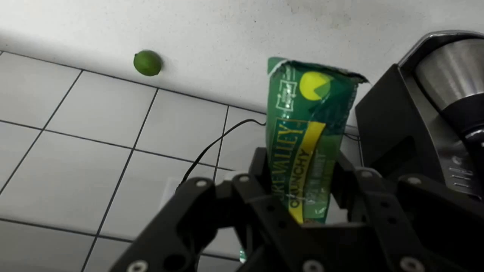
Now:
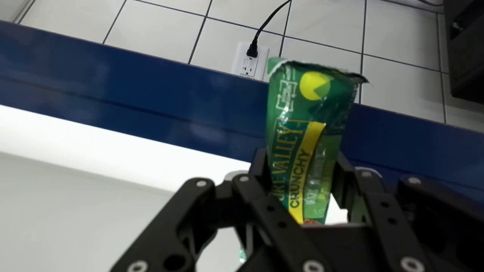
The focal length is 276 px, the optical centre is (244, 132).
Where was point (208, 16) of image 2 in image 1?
[135, 149]
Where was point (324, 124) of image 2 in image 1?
moved
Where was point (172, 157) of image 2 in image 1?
out of view
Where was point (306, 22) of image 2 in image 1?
[239, 151]
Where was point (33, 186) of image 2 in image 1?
out of view
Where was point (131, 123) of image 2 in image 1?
out of view
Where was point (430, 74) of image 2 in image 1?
hidden
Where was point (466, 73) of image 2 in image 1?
hidden
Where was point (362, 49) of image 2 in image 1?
hidden
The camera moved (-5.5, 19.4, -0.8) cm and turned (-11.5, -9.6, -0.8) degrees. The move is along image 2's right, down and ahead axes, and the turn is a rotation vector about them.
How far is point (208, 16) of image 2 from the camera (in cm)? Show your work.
Same point in image 1: (135, 149)
Lens distortion: small
Without the rotation = (135, 149) rotated by (11.5, 9.6, 0.8) degrees = (185, 93)
Parallax in y = 93 - 16 = 77 px
Pixels from centre = 93 - 132 = -39 px
Depth = (focal length * move down - pixels from centre * move ahead) / parallax = (276 * 19.4 - (-39) * (-0.8)) / 77 = (5354.4 - 31.2) / 77 = 5323.2 / 77 = 69.1 cm
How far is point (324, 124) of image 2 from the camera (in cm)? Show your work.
Same point in image 1: it moved, so can't triangulate
Depth ≈ 12.9 cm
